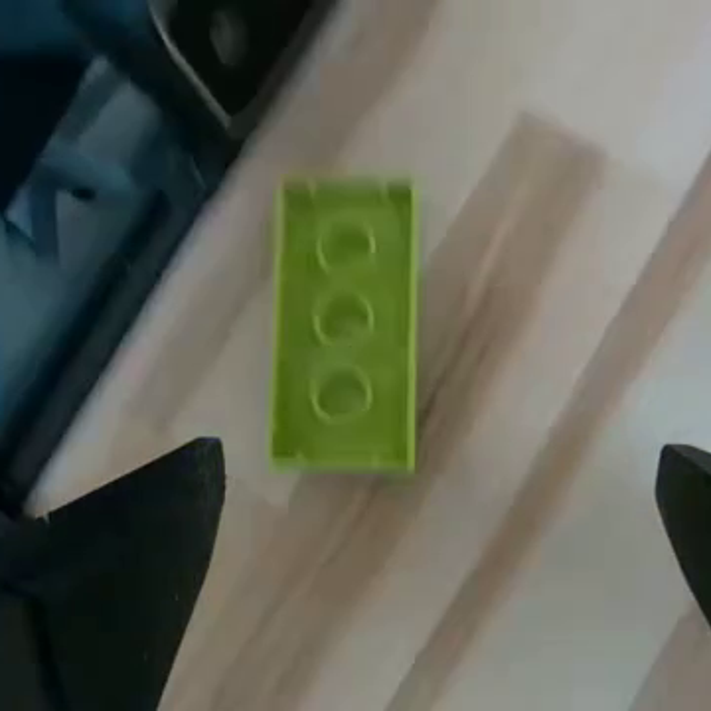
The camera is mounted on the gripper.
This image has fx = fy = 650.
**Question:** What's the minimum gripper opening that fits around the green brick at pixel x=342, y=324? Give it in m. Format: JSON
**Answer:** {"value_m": 0.031}

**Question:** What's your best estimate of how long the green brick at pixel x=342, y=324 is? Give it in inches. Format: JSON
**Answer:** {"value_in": 2.5}

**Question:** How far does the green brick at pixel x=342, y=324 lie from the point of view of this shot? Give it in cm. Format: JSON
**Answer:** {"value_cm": 14.0}

